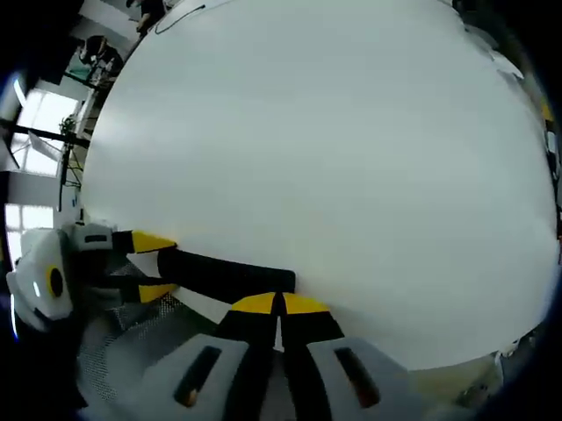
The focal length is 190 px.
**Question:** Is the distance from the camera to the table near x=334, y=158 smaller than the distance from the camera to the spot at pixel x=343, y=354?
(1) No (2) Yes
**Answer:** (1)

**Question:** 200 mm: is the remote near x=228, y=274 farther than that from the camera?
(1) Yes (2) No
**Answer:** (2)

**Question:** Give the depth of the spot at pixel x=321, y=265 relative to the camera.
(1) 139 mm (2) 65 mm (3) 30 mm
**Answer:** (1)

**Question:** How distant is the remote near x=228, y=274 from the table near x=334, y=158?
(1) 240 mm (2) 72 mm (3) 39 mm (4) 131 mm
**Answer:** (4)

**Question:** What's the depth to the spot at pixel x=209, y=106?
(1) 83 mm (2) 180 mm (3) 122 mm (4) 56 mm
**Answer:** (2)

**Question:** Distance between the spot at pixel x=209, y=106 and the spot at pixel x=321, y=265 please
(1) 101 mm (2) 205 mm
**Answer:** (2)

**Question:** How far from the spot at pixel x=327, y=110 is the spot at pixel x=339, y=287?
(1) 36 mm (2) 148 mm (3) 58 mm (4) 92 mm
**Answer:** (2)

